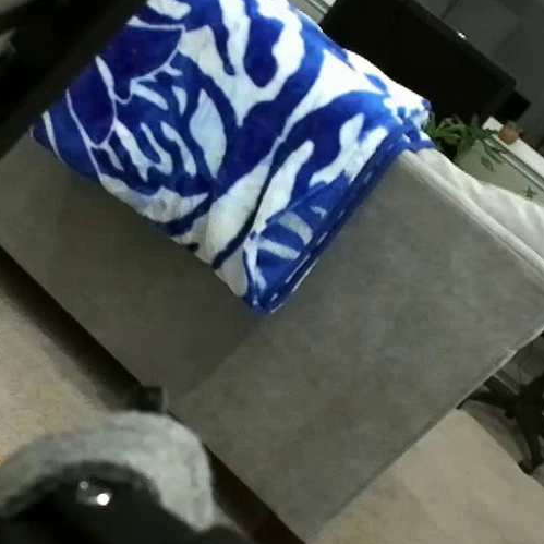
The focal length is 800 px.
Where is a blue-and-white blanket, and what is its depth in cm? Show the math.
Pixel: (233, 123)
Edge pixels: (159, 226), (317, 28)
Span in the image = √((317 − 159)² + (226 − 28)²) = 253 px
Actual span ≈ 39.8 cm
Distance from the camera = focal length × actual span / span in the image = 800 × 39.8 / 253 = 125.8 cm
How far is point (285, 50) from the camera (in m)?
1.214
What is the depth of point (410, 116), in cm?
125.3
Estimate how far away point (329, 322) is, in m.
1.331
